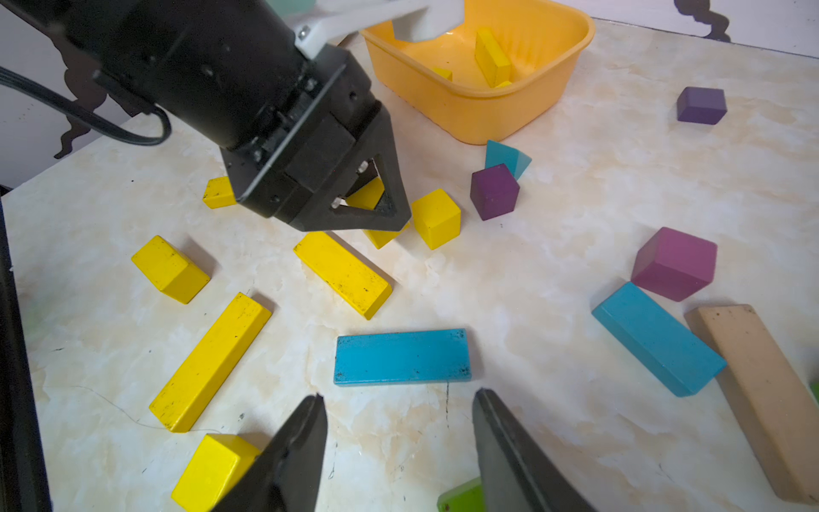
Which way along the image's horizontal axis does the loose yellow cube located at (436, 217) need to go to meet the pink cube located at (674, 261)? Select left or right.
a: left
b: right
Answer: b
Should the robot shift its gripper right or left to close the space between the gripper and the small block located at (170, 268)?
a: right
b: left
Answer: b
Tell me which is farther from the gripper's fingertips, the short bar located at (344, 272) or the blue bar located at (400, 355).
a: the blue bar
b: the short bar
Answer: b
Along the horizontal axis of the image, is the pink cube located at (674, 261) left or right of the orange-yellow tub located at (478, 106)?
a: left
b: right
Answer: b
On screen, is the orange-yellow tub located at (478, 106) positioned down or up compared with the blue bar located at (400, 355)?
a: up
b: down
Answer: a
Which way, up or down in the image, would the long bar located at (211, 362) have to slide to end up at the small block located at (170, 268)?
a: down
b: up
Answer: b
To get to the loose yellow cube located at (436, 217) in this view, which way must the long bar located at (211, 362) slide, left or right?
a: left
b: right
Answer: b
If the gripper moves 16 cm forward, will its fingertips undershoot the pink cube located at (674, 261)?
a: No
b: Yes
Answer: a
